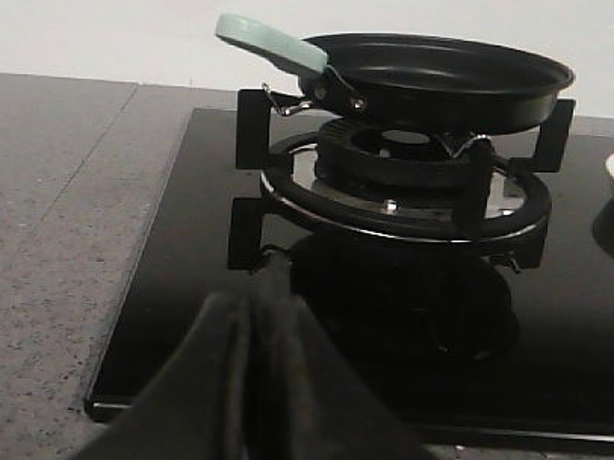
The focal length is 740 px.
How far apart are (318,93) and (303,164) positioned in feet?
0.28

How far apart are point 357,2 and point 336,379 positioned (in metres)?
0.65

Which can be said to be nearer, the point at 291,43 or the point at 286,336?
the point at 286,336

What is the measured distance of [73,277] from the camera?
343 mm

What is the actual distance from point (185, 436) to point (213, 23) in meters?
0.66

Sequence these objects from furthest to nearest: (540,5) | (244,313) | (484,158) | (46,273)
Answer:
1. (540,5)
2. (484,158)
3. (46,273)
4. (244,313)

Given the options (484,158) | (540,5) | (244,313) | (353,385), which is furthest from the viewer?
(540,5)

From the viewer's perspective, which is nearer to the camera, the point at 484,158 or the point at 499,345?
the point at 499,345

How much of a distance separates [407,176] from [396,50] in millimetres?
133

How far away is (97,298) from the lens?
327 millimetres

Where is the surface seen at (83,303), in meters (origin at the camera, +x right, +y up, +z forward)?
(-0.098, -0.032, 0.323)

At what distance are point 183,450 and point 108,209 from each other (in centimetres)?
36.5

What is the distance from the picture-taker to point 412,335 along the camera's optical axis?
0.32 meters

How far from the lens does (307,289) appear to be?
0.34 meters

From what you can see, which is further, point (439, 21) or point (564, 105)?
point (439, 21)

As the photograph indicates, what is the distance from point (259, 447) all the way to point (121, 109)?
56.1cm

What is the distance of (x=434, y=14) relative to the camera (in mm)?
704

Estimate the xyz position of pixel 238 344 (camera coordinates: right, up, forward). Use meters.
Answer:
(-0.009, -0.016, 0.103)

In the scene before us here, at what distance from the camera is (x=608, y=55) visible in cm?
72.9

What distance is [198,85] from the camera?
719 millimetres

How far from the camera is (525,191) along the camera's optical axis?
1.568 feet

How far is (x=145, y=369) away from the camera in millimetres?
274

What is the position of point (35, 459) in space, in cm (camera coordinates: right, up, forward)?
(-8.5, -7.1, 23.4)
